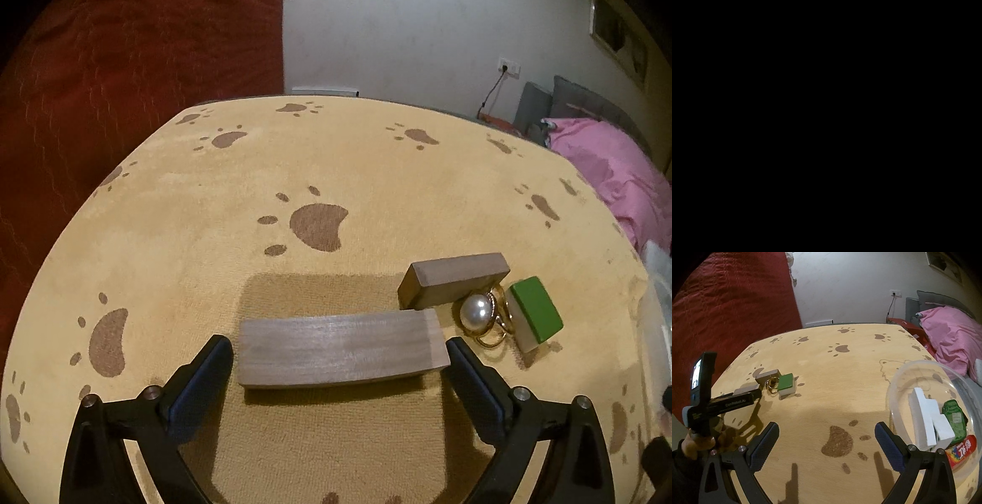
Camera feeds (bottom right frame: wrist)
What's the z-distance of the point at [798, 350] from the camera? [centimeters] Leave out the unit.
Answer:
33.9
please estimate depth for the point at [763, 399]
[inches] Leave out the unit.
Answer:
8.7
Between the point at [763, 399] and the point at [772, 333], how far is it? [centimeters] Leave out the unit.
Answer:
82.4
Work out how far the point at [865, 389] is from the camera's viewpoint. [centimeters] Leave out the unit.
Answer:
19.8
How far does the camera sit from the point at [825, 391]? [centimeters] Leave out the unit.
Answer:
21.1
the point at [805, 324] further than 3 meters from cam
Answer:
No.
